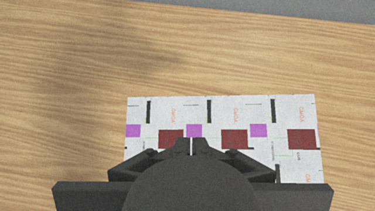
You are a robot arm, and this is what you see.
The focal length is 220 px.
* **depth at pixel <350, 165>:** 12.7 in.
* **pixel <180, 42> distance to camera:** 15.2 in.
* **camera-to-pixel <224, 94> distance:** 14.2 in.
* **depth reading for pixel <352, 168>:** 12.6 in.
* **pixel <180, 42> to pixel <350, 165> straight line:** 12.6 in.
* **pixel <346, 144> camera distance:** 12.9 in.
